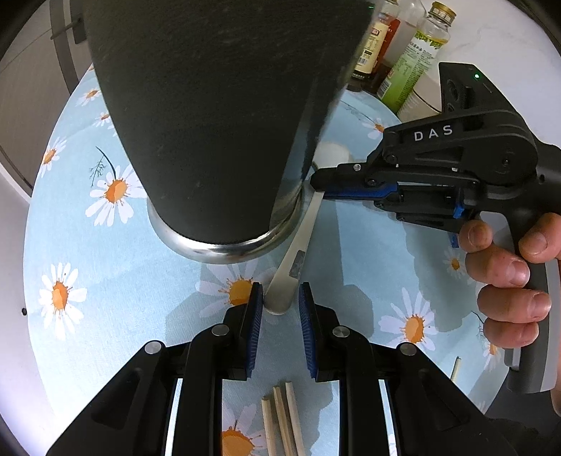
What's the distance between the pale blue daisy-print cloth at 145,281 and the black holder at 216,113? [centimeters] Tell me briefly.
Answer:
roughly 11.9 centimeters
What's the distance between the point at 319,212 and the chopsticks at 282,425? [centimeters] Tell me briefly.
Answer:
roughly 15.3 centimeters
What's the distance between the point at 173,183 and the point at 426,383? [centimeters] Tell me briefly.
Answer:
roughly 11.8 centimeters
